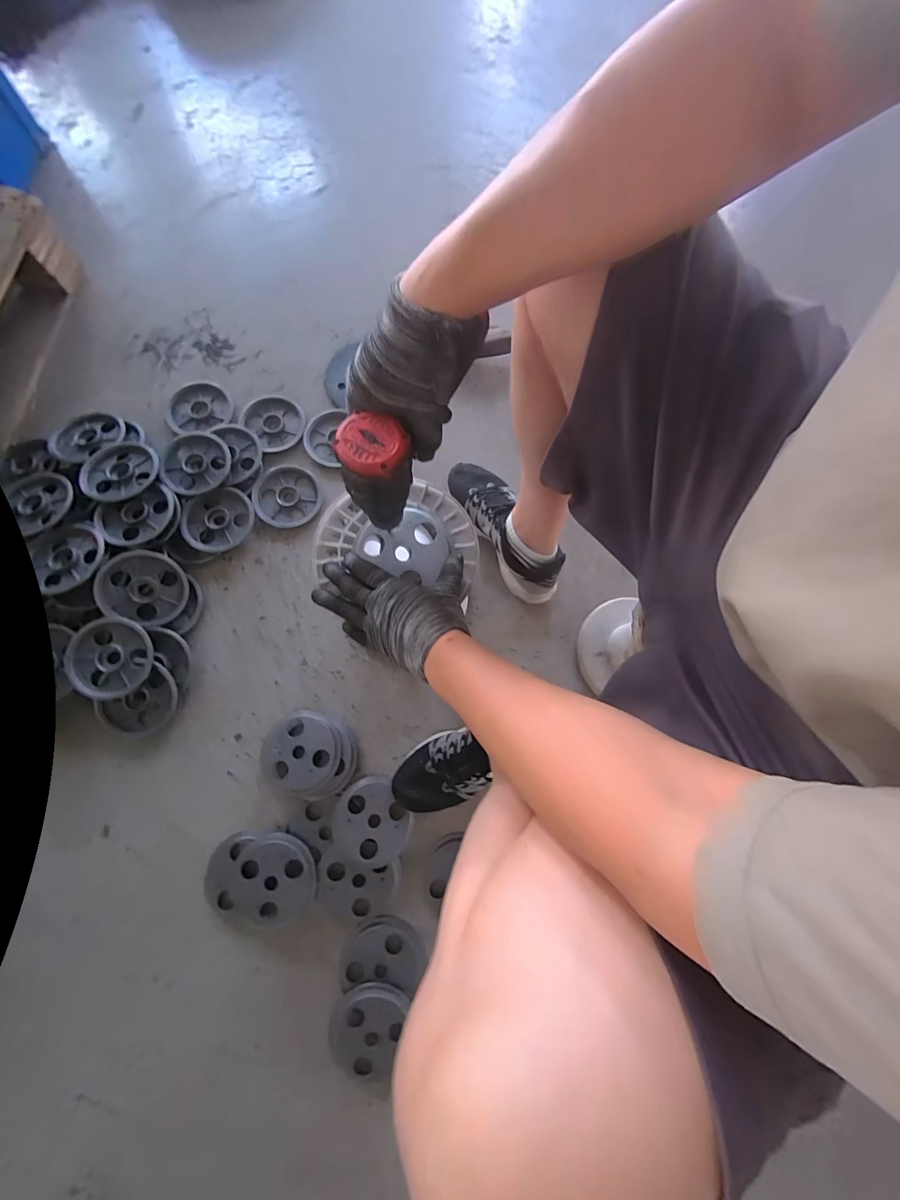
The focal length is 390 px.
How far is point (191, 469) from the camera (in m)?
0.700
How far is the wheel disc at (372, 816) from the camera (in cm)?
60.3
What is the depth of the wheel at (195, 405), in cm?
76.2
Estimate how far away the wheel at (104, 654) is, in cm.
62.2
